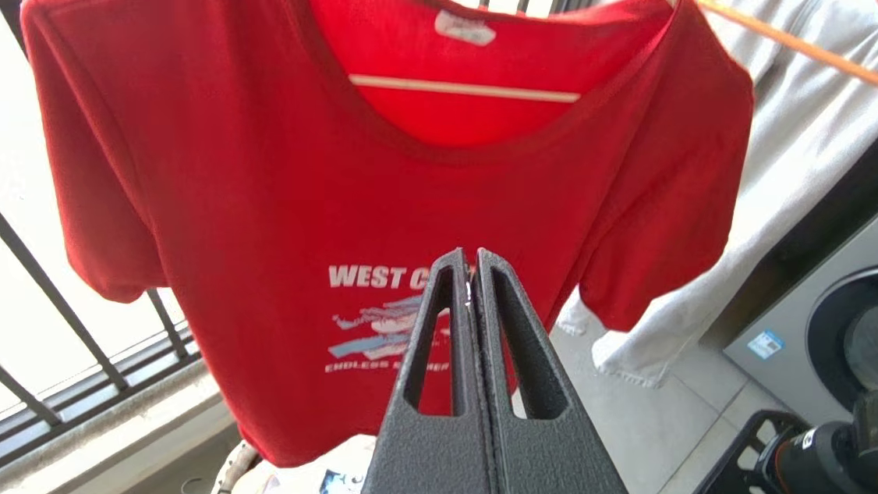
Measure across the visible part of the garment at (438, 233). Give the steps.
Real span ~ 46.3 cm
Edges: (65, 233), (726, 233)
Span in the image = 726 - 65 = 661 px
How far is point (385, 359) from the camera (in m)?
0.467
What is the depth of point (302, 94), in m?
0.282
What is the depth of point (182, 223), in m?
0.316
